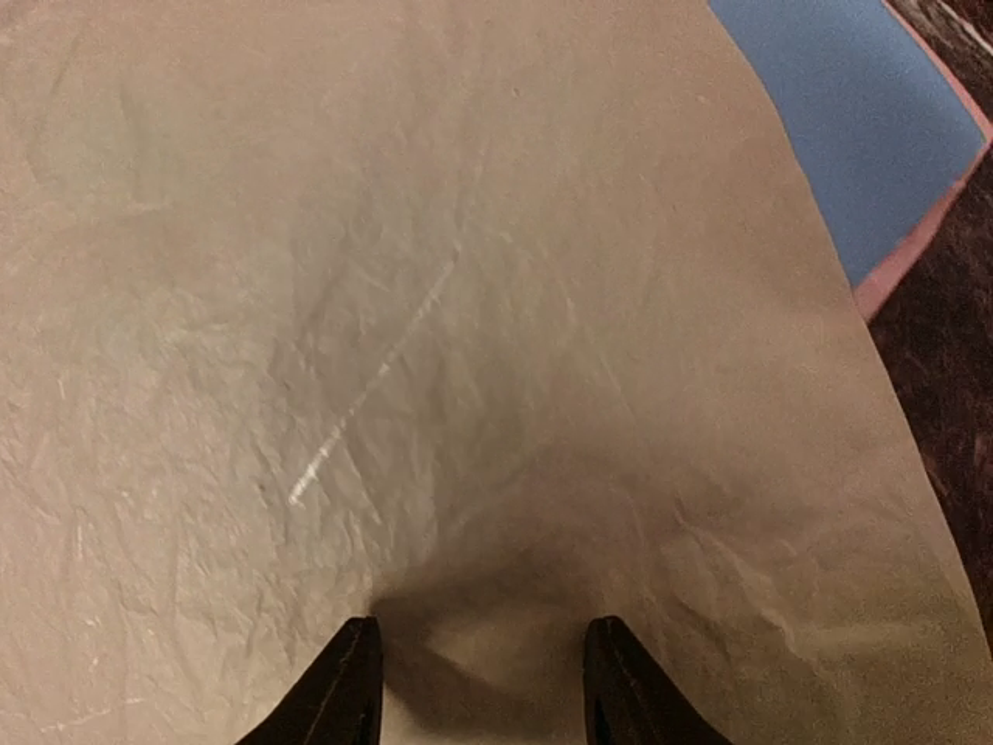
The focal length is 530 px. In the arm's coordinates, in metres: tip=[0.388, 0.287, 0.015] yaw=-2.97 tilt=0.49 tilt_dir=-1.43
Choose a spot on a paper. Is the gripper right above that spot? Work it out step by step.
Paper: pixel (436, 314)
Going straight down, the gripper lands at: (484, 642)
Gap right in the picture ≈ -0.007 m
Gap up in the picture ≈ 0.062 m
Picture right, in the arm's axes = (cos(yaw), sin(yaw)) = (cos(-2.97), sin(-2.97)) = (-0.985, -0.171)
Picture up, in the arm's axes = (-sin(yaw), cos(yaw)) = (0.171, -0.985)
Move = gap right × picture right + gap up × picture up = -0.007 × (-0.985, -0.171) + 0.062 × (0.171, -0.985) = (0.017, -0.060) m
Target = tip + move = (0.388, 0.287) + (0.017, -0.060) = (0.405, 0.227) m
Length of the move = √(0.017² + (-0.060)²) = 0.062 m
Lined up (within 0.02 m)? 0.062 ≥ 0.02, so no
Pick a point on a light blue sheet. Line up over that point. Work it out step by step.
Light blue sheet: pixel (880, 131)
Going straight down, the gripper lands at: (484, 642)
Gap right in the picture ≈ 0.086 m
Gap up in the picture ≈ 0.103 m
Picture right, in the arm's axes = (cos(yaw), sin(yaw)) = (cos(-2.97), sin(-2.97)) = (-0.985, -0.171)
Picture up, in the arm's axes = (-sin(yaw), cos(yaw)) = (0.171, -0.985)
Move = gap right × picture right + gap up × picture up = 0.086 × (-0.985, -0.171) + 0.103 × (0.171, -0.985) = (-0.067, -0.116) m
Target = tip + move = (0.388, 0.287) + (-0.067, -0.116) = (0.321, 0.171) m
Length of the move = √((-0.067)² + (-0.116)²) = 0.134 m
Already lined up (within 0.02 m)? 0.134 ≥ 0.02, so no
